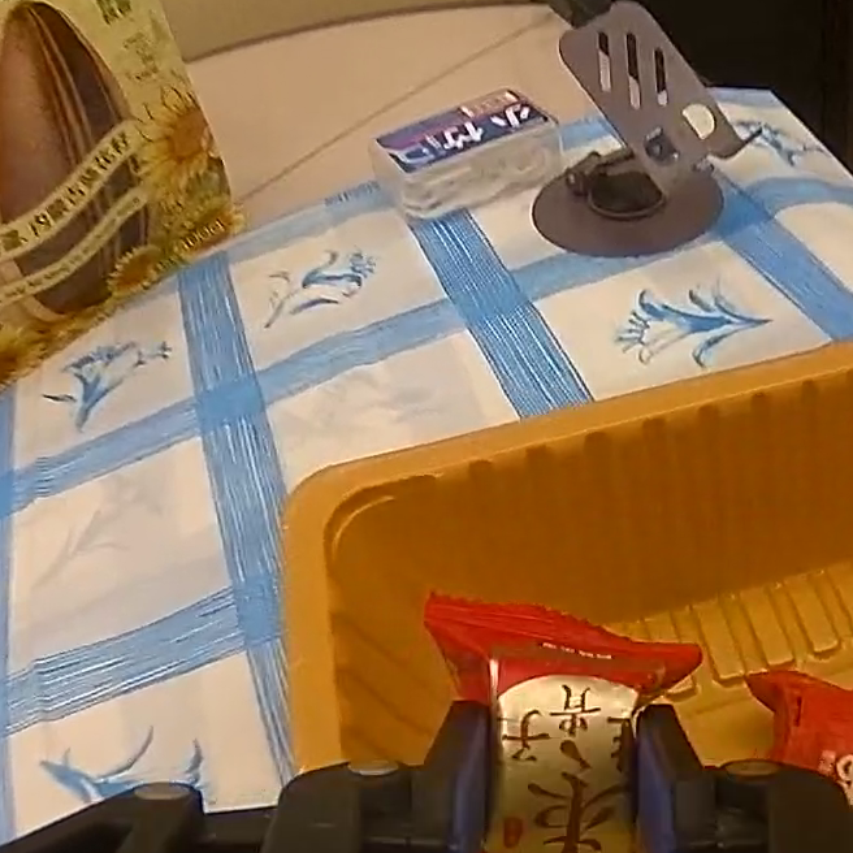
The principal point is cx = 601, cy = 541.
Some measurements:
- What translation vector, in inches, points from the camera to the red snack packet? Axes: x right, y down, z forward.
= 0.0, 1.3, 5.8
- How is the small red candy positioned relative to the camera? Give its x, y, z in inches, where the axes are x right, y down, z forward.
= 2.6, 2.3, 9.0
